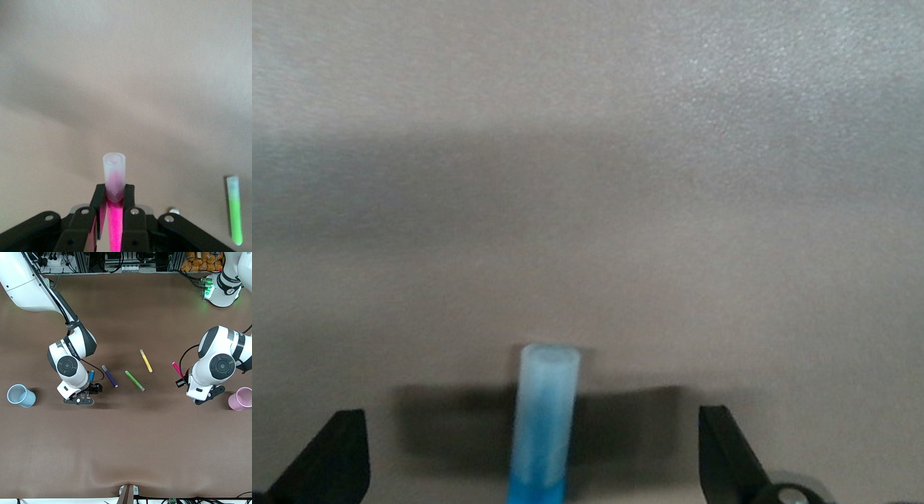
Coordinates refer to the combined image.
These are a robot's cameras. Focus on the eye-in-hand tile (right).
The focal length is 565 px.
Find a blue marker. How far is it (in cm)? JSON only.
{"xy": [541, 456], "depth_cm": 15.0}
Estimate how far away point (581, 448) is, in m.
0.159
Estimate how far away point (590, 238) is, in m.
0.149
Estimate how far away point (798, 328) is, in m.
0.153
